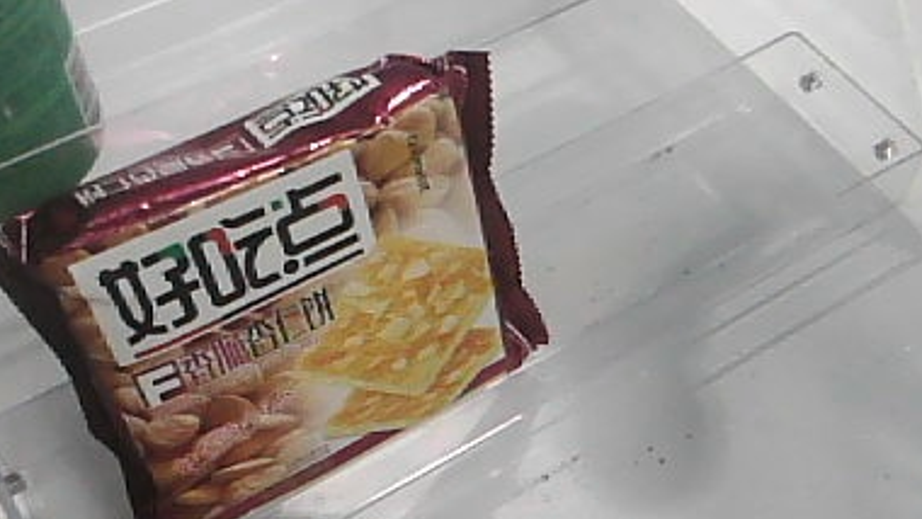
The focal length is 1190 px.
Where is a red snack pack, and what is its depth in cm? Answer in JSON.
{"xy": [270, 294], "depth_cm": 33.8}
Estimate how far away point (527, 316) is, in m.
0.413
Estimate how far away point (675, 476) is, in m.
0.414
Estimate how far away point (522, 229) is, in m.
0.475
